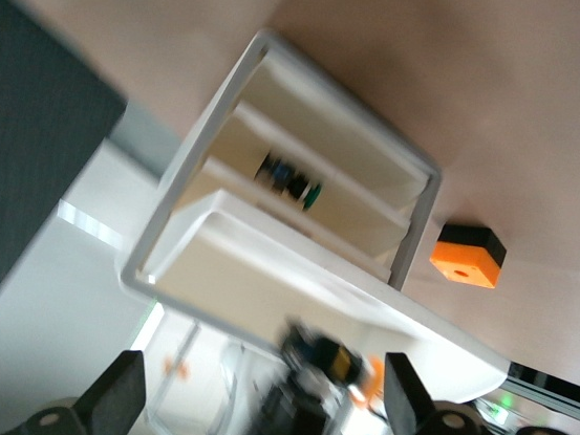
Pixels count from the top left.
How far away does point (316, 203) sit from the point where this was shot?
About 0.513 metres
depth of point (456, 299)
About 0.960 metres
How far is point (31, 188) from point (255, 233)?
About 2.728 metres
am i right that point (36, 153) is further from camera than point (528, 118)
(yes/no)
Yes
